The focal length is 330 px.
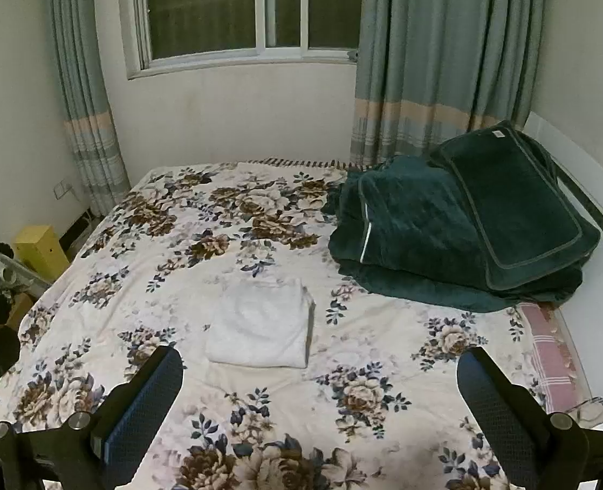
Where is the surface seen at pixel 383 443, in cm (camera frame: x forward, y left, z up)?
(62.1, -17.4, -43.5)

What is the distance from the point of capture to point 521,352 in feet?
2.52

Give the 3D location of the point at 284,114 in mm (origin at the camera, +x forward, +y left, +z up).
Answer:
(1663, 95, 690)

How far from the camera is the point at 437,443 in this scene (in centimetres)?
60.6

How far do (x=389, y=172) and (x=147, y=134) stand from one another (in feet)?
5.07

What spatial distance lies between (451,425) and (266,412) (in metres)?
0.43

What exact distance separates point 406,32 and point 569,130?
0.83m

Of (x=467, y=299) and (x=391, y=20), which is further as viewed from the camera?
(x=391, y=20)

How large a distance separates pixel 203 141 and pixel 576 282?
1931mm

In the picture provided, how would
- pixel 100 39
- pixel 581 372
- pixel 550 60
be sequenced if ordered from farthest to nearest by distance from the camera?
pixel 100 39
pixel 550 60
pixel 581 372

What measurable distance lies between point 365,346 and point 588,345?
70.9cm

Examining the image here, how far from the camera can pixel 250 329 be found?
2.687 ft

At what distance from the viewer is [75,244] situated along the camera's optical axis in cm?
192.2

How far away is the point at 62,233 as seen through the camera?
1861mm

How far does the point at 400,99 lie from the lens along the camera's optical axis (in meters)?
1.45

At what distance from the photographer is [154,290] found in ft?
3.19

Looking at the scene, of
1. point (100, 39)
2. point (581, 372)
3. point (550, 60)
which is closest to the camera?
point (581, 372)

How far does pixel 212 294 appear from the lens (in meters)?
0.96

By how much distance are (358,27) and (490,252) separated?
1273 mm

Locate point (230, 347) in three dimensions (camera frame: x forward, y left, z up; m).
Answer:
(0.789, 0.180, -0.253)

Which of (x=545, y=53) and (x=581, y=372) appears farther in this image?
(x=545, y=53)

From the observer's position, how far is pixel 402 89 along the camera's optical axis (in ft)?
4.67

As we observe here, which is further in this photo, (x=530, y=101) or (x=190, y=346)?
(x=530, y=101)
